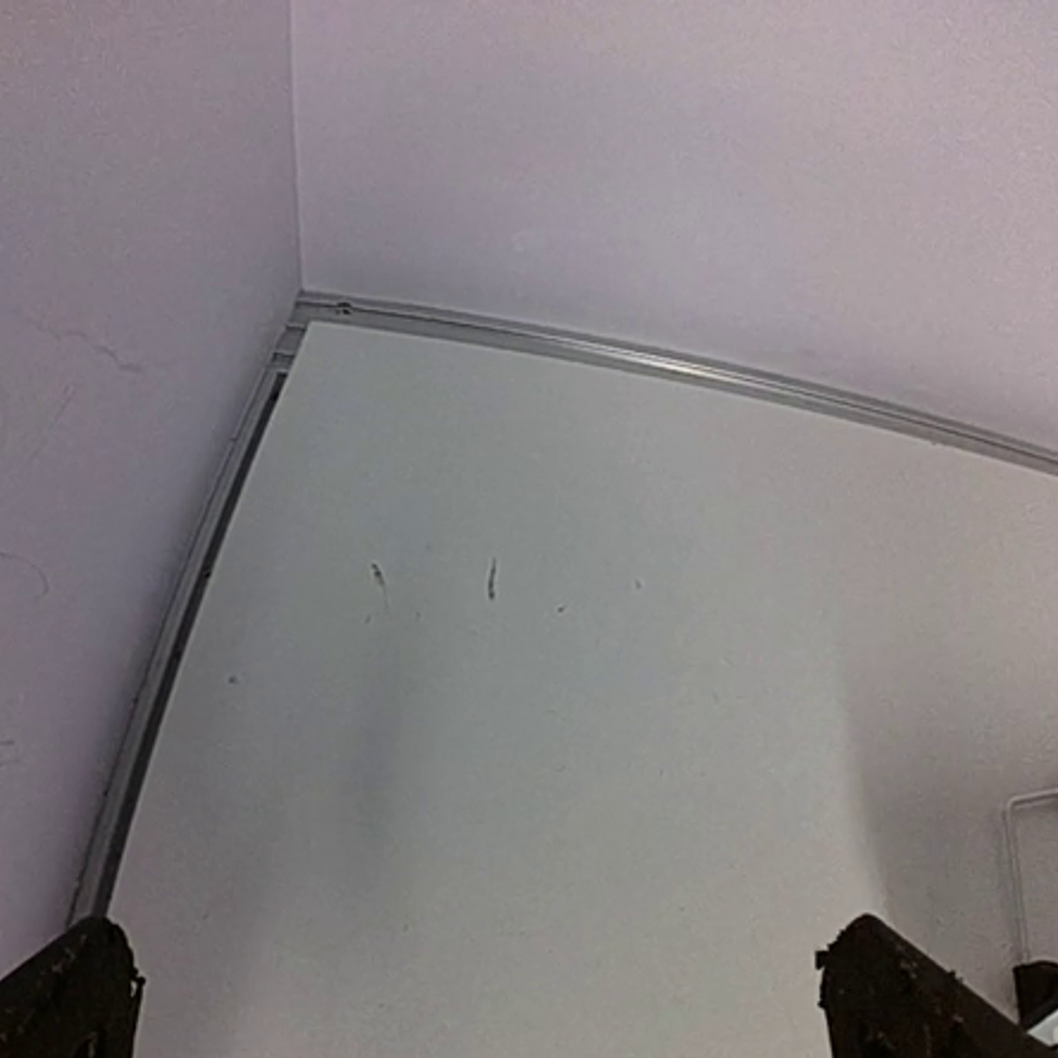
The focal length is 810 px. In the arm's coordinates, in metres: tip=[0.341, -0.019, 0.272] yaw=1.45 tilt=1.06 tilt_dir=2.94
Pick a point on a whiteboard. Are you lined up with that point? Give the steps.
Whiteboard: at (599, 680)
Where the gripper would land, going straight down: (408, 1028)
Offset right in the image ≈ 0.094 m
Offset up in the image ≈ 0.178 m
Image right, in the arm's axes = (cos(yaw), sin(yaw)) = (cos(1.45), sin(1.45)) = (0.121, 0.993)
Image up, in the arm's axes = (-sin(yaw), cos(yaw)) = (-0.993, 0.121)
Move = offset right × image right + offset up × image up = 0.094 × (0.121, 0.993) + 0.178 × (-0.993, 0.121) = (-0.165, 0.115) m
New position = tip + move = (0.341, -0.019) + (-0.165, 0.115) = (0.176, 0.096) m
Distance to move = √((-0.165)² + 0.115²) = 0.201 m
Lined up (within 0.02 m)? 0.201 ≥ 0.02, so no
